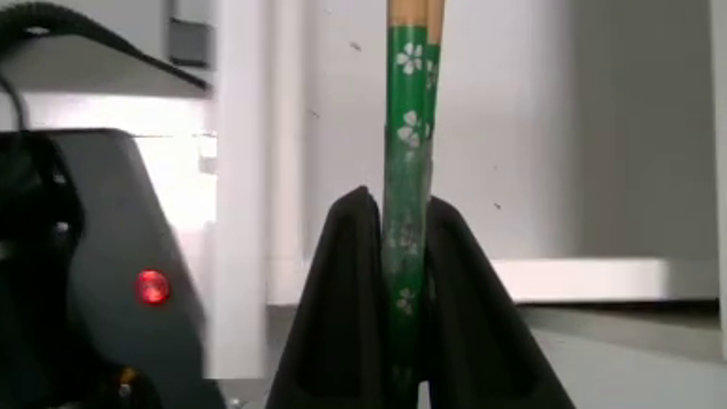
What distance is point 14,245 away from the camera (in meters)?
0.50

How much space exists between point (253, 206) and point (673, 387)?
187mm

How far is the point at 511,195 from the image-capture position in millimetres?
406

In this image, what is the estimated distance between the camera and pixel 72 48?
0.49m

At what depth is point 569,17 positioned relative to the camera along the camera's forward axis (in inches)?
16.73

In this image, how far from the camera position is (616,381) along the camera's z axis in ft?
0.95

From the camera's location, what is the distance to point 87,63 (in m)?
0.49

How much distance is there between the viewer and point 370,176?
39.1 centimetres

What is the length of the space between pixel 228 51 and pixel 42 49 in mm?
342

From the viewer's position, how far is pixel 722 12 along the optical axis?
0.24 meters

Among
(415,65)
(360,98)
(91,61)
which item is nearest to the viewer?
(415,65)

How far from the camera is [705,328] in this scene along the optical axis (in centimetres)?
24.4

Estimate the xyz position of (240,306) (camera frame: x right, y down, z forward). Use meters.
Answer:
(-0.042, 0.035, 0.207)

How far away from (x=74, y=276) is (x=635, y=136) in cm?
42.4

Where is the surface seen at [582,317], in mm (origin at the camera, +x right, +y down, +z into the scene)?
(114, 59, 320)

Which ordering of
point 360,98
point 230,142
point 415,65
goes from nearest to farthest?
point 415,65
point 230,142
point 360,98

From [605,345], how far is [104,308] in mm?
361

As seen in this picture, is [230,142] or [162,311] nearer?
[230,142]

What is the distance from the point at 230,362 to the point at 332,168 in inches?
7.94

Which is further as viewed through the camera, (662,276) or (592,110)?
(592,110)

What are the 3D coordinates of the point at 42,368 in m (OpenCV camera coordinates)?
(-0.261, 0.134, 0.486)

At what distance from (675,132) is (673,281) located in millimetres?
206

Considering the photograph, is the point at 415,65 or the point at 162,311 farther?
the point at 162,311
